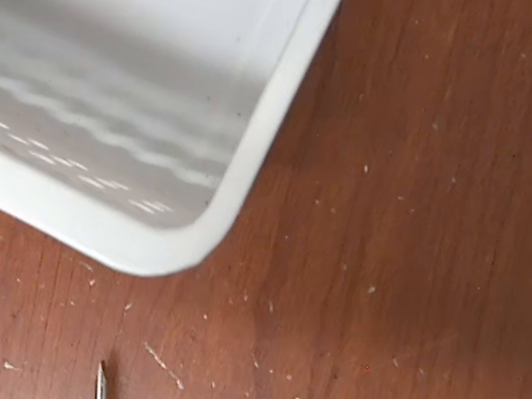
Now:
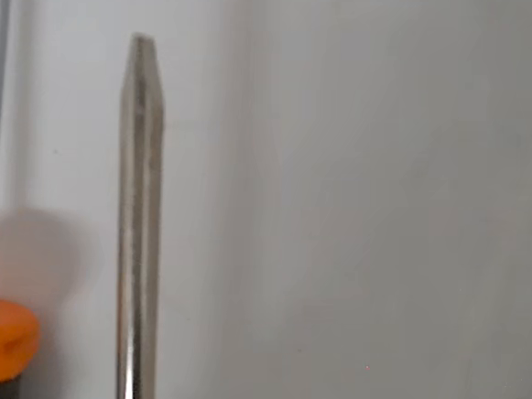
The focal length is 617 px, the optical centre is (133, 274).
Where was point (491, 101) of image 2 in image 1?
out of view
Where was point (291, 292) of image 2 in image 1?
out of view
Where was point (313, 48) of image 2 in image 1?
out of view
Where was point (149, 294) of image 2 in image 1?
out of view
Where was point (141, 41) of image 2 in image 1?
out of view
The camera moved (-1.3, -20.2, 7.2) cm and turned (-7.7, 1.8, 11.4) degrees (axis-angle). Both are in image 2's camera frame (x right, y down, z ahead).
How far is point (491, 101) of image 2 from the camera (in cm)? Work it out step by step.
In image 1: out of view, so can't triangulate
Estimated depth ~ 8.5 cm
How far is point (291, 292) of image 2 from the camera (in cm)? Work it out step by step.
In image 1: out of view, so can't triangulate
Estimated depth ~ 9.4 cm
